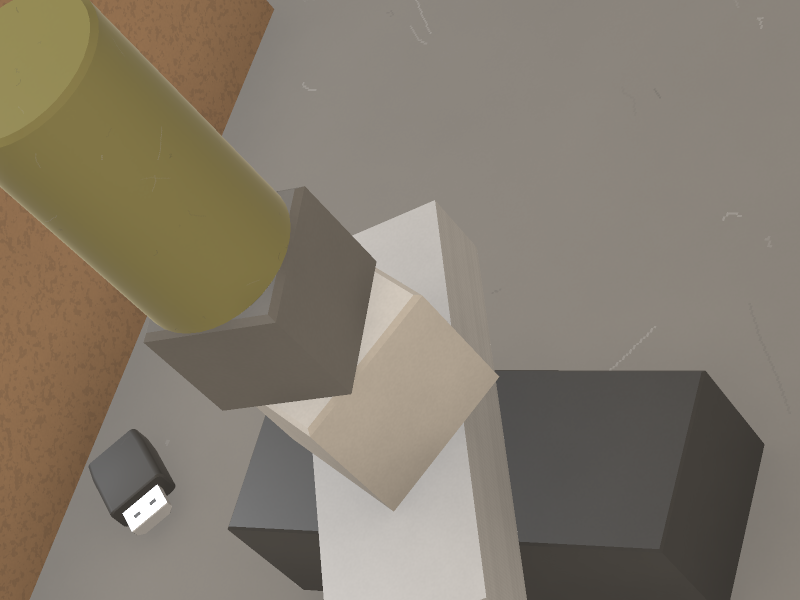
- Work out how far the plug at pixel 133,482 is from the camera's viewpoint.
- 0.667 metres
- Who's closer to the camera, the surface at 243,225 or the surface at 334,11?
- The surface at 243,225
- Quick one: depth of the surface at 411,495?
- 0.537 metres
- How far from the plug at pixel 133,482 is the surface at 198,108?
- 0.139 metres
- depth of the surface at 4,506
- 0.667 metres
